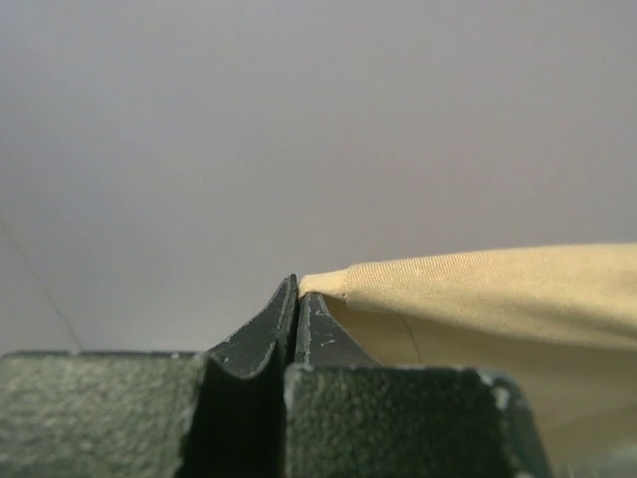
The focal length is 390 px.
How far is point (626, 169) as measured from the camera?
0.45m

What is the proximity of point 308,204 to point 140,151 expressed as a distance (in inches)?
8.09

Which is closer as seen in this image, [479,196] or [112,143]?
[112,143]

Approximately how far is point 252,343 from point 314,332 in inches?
0.59

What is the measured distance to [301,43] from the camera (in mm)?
381

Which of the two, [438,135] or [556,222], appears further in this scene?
[556,222]

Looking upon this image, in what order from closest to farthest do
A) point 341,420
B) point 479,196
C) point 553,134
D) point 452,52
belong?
point 341,420, point 452,52, point 553,134, point 479,196

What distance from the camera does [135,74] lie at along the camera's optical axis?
1.316 feet

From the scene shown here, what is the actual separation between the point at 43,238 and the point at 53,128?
16.9cm

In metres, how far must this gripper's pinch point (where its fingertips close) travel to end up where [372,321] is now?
0.04

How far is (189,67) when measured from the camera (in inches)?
15.59

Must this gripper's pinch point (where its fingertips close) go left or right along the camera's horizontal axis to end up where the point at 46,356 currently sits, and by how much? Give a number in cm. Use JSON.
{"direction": "left", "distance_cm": 1.8}

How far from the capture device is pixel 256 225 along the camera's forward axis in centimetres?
50.6

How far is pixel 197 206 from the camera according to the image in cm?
49.1

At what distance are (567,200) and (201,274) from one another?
0.49 m

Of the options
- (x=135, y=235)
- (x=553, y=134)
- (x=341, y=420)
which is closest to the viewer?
(x=341, y=420)

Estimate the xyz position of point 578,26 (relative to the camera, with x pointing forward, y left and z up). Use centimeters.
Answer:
(36.5, -24.8, 20.4)

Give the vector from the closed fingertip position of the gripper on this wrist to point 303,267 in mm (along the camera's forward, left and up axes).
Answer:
(395, 14, -18)

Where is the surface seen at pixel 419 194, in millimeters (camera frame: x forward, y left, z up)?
(475, -125, 57)

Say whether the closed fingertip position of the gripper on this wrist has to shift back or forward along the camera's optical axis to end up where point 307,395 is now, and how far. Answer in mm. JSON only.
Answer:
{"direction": "back", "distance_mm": 118}

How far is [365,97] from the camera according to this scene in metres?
0.41

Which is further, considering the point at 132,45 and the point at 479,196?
the point at 479,196

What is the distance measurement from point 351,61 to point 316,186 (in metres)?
0.15

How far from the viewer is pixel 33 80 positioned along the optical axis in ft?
1.33

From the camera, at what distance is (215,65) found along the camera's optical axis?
1.295 feet

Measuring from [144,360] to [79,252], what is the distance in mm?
596

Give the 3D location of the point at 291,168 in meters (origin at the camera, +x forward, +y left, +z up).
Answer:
(0.459, 0.030, 0.086)
